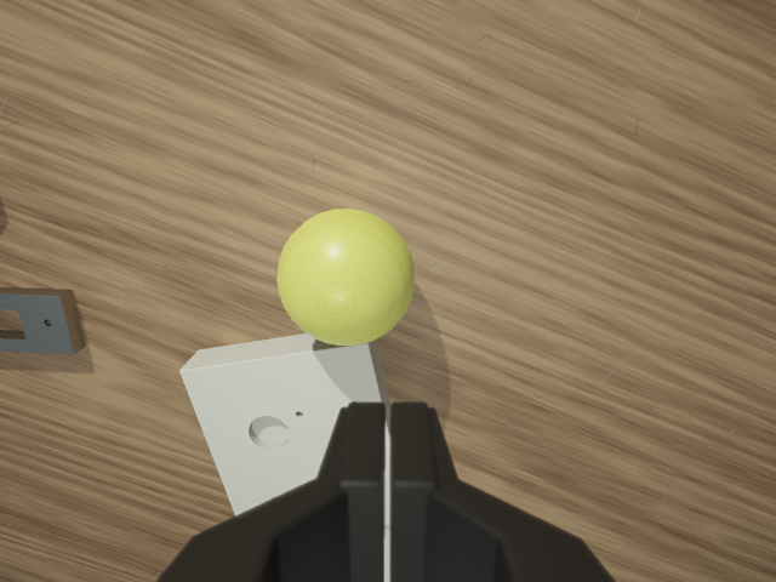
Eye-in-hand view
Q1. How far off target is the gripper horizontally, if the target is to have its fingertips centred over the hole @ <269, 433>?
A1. ~13.8cm.

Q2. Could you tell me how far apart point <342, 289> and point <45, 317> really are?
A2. ~19.7cm.

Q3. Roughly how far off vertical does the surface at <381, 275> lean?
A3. ~50°.

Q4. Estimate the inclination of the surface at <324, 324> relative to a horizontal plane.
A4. ~24°.

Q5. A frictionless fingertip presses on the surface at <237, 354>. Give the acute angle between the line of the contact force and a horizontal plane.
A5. ~0°.

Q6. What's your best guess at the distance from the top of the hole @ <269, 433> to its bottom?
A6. ~0.6cm.

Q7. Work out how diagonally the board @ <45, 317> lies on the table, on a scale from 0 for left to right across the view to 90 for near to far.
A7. ~1°.

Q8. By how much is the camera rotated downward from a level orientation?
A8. ~69°.

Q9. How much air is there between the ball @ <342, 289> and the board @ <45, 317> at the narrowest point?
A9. ~13.9cm.

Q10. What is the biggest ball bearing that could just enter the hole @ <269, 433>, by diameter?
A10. ~2.4cm.

